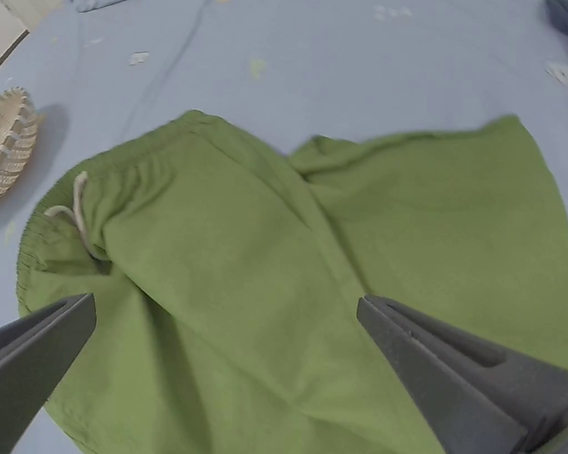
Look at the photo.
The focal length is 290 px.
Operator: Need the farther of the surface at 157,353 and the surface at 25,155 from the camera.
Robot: surface at 25,155
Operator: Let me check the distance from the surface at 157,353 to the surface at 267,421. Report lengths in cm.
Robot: 9.3
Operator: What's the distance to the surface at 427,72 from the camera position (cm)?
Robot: 26.7
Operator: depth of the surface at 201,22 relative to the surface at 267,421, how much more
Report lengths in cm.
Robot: 20.0
